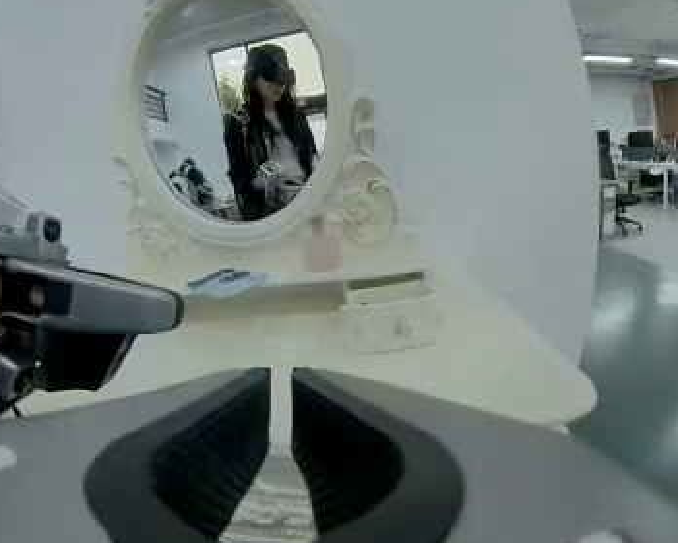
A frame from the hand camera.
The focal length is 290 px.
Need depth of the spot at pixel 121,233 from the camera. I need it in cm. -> roughly 63.1 centimetres
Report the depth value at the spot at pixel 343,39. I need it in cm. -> roughly 48.6 centimetres
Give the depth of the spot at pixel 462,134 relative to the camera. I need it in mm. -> roughly 578 millimetres
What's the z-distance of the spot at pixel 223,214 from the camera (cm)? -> roughly 64.0 centimetres
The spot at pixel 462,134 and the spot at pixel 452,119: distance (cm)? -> roughly 3.9 centimetres
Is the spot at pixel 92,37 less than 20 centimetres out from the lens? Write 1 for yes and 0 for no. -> 0
